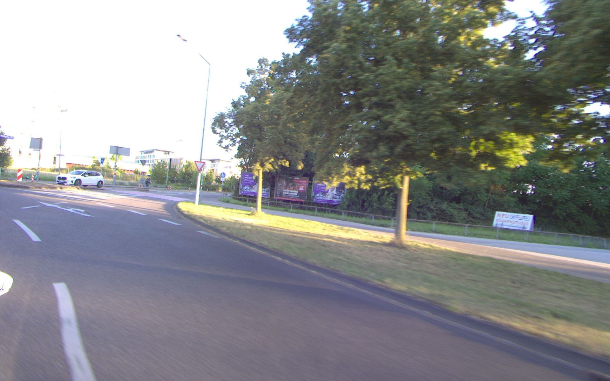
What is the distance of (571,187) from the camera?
35337 mm

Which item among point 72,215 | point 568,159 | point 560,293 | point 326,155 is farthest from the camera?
point 326,155

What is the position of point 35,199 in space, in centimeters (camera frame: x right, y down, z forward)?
(-1206, 3, 1396)

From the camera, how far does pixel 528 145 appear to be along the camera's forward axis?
10.6 m

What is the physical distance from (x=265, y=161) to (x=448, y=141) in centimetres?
1089

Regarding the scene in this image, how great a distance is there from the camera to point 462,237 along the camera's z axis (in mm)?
20419

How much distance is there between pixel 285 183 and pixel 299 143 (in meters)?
16.6

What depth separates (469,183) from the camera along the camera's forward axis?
7.94m

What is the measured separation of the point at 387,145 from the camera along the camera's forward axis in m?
8.58

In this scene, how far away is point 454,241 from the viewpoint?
16.6 metres

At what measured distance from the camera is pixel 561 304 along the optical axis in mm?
6408

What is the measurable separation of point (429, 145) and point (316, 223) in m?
11.1

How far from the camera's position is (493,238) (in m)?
22.0

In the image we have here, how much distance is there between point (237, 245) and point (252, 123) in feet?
31.1

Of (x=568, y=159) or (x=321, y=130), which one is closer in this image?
(x=568, y=159)

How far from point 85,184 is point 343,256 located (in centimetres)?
3101

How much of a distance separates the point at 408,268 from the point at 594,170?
3968 cm

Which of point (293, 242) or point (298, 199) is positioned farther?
point (298, 199)

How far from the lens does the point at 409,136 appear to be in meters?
8.08

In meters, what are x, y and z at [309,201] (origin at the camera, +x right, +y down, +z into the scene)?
(0.40, 0.26, 34.51)

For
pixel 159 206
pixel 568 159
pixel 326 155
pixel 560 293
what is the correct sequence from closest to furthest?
pixel 560 293, pixel 568 159, pixel 326 155, pixel 159 206

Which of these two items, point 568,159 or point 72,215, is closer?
point 568,159

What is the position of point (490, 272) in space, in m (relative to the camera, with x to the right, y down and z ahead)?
(5.56, 2.13, 9.49)
